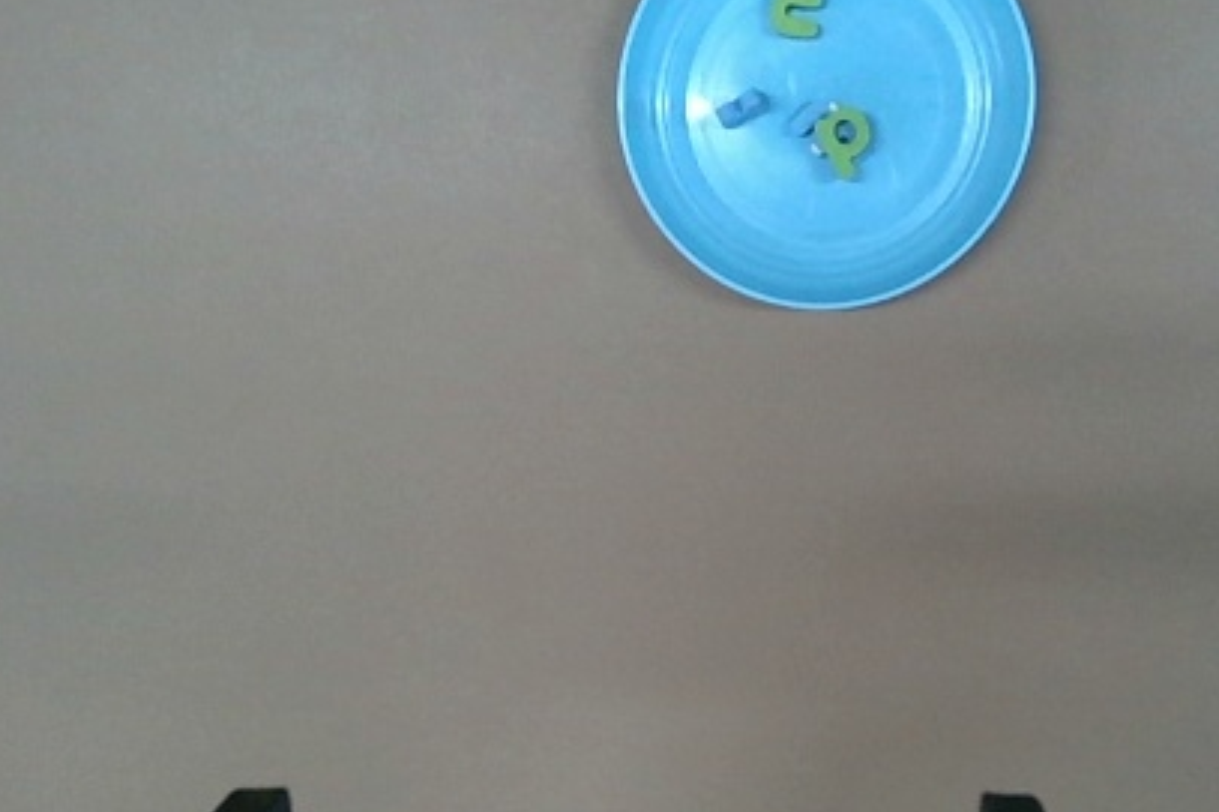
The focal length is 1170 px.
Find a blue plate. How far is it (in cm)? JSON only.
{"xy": [828, 70], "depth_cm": 57.2}
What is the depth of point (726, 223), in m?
0.584
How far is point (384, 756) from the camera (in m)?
0.660
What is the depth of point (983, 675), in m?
0.629
